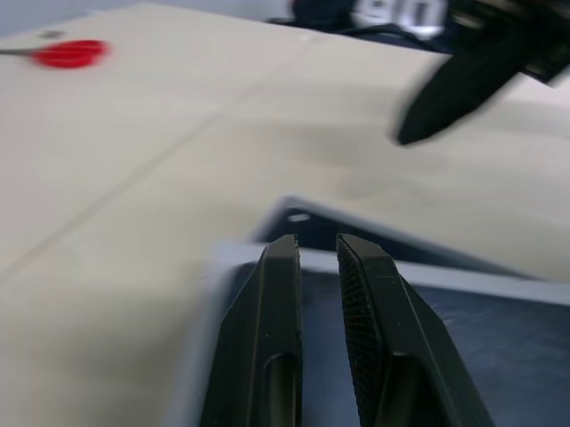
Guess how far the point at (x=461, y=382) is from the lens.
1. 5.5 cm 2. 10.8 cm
1
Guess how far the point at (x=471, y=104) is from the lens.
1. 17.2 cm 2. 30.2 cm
1
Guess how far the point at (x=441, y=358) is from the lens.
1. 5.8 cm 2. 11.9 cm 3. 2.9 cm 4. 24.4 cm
1
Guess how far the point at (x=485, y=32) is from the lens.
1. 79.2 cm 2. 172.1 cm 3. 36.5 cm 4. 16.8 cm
4
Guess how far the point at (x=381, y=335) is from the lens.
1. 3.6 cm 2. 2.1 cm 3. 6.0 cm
3
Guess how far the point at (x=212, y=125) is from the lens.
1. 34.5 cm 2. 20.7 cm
1
